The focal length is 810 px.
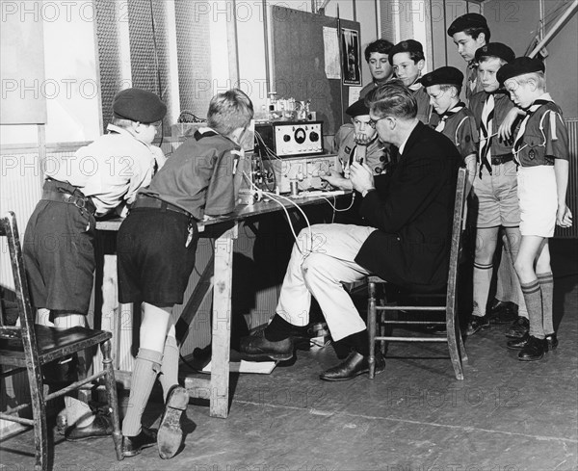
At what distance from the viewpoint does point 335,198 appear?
4.92 metres

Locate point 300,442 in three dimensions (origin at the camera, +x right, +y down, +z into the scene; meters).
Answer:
(0.05, 0.86, 3.38)

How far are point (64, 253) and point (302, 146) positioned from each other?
1932mm

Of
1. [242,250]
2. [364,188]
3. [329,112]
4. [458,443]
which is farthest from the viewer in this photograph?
[329,112]

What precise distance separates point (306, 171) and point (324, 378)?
123 cm

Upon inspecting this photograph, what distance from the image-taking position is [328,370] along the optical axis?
4.25 meters

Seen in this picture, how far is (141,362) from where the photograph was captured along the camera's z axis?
324cm

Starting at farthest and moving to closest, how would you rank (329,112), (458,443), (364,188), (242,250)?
(329,112), (242,250), (364,188), (458,443)

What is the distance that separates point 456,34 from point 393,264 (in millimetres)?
2243

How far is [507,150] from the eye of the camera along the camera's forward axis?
4.96 meters

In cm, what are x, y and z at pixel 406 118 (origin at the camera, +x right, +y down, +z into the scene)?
(59, -58, 409)

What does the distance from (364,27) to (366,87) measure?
1.86 feet

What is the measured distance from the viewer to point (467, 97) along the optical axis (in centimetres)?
579

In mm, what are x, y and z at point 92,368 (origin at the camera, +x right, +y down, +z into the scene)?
(-939, 637, 3902)

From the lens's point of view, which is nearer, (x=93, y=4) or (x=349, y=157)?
(x=93, y=4)

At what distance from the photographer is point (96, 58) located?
3.90 meters

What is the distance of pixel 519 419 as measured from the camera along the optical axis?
3.57m

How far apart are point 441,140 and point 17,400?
7.76 ft

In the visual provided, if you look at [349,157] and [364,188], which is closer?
[364,188]

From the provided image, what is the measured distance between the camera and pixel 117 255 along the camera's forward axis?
3.40 meters

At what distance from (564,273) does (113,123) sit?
4869 millimetres

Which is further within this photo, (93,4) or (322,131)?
(322,131)

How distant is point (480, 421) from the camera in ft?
11.7
